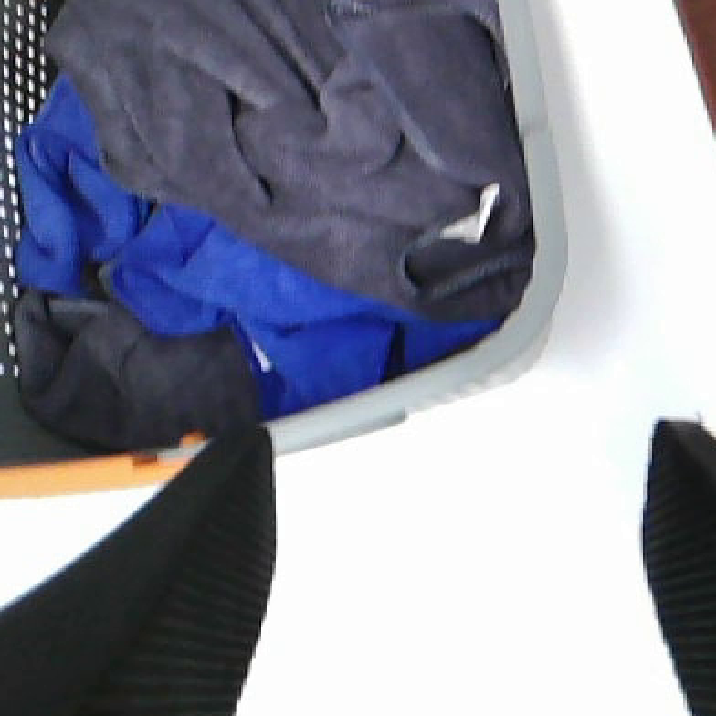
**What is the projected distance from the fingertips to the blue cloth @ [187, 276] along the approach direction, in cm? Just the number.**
28.7

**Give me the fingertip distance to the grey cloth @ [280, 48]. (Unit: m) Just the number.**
0.334

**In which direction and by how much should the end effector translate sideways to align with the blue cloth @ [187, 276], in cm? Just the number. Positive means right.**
-12.1

